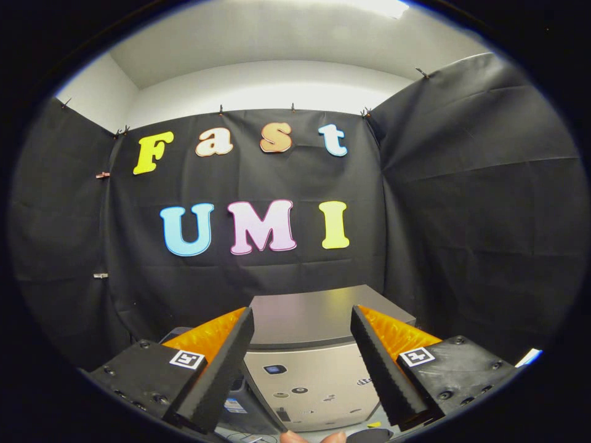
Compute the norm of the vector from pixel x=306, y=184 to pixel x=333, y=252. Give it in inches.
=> 17.7 in
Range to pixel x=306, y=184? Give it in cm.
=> 109.6 cm
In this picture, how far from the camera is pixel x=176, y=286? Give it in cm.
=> 85.9 cm
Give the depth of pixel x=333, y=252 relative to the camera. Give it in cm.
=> 104.2 cm
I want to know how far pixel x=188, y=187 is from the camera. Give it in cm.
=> 97.3 cm
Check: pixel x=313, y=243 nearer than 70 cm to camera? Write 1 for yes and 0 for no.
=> 0
